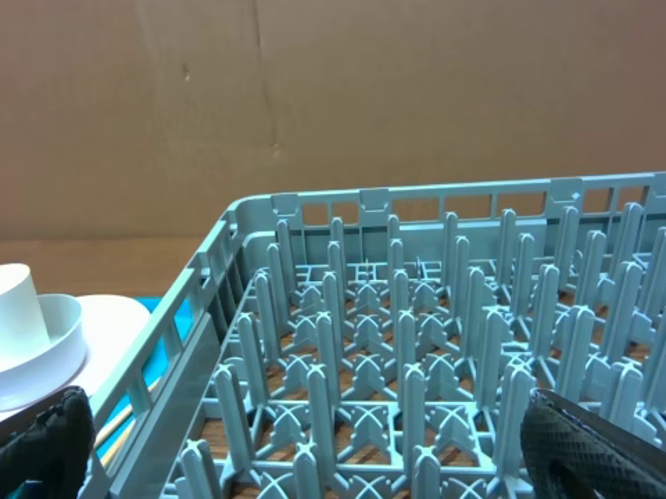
Someone sees this photo reflected in a mirror. Which half, left or right, should they look at to find the part of the small plate located at column 117, row 316? -> right
Suppose you stand behind the camera facing the same way. Which shoulder, left or right, is the small plate located at column 117, row 316 closer to? -> left
For someone standing behind the camera and looking the same way, is the bowl located at column 6, row 390 to their right or left? -> left
